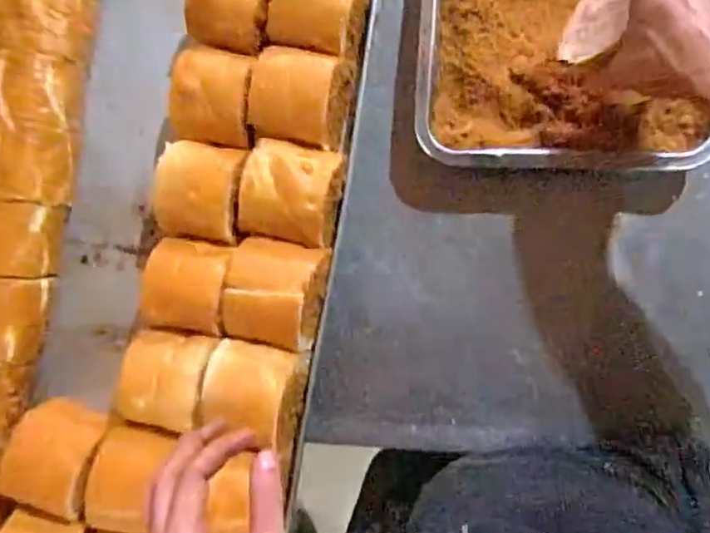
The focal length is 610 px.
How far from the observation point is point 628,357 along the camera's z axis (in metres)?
0.516

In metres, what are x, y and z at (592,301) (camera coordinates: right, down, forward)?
(0.211, 0.030, 0.532)

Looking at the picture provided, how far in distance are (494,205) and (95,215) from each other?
395 millimetres

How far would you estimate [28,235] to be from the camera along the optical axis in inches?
22.88

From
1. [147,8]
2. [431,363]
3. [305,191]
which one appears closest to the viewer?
[305,191]

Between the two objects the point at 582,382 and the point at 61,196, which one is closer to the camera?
the point at 582,382

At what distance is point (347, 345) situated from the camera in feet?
1.868

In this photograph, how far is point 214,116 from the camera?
1.785 feet

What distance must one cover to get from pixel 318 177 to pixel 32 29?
0.313 m

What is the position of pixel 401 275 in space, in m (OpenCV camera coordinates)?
(0.044, 0.008, 0.569)

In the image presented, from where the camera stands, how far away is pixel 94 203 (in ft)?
2.038

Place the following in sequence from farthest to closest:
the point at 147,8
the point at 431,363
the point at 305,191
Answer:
the point at 147,8 → the point at 431,363 → the point at 305,191

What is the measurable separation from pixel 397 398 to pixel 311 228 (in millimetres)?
177

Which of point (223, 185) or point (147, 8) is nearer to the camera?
point (223, 185)

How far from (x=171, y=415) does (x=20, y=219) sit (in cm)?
23.7

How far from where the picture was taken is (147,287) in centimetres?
54.7

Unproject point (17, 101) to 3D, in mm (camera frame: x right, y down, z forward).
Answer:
(-309, -152, 565)

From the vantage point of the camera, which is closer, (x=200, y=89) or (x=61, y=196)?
(x=200, y=89)

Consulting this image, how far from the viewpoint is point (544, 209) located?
54.0 cm

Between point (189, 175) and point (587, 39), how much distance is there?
341 millimetres

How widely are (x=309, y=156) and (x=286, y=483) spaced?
11.29 inches

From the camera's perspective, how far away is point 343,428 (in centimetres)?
56.0

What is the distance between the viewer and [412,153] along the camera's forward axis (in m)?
0.570
